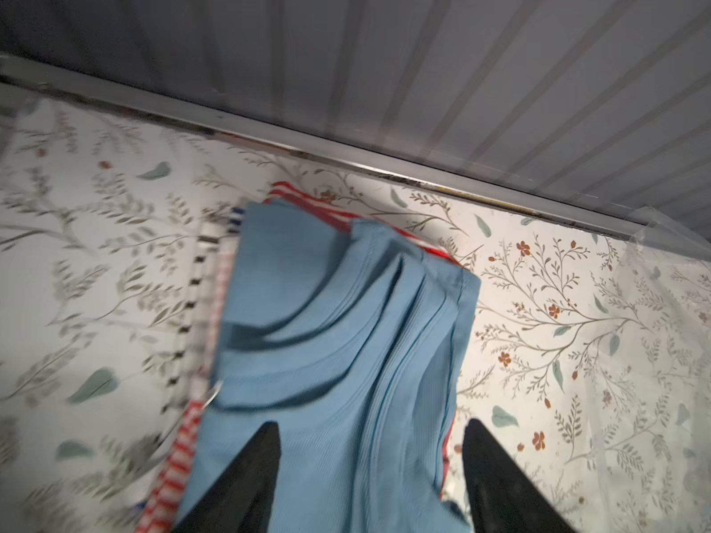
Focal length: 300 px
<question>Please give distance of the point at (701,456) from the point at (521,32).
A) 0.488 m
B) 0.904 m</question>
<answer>A</answer>
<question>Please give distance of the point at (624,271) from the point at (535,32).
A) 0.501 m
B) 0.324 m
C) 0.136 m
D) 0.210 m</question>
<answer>B</answer>
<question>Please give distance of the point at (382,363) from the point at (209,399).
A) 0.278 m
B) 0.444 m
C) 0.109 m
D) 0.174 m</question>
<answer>C</answer>
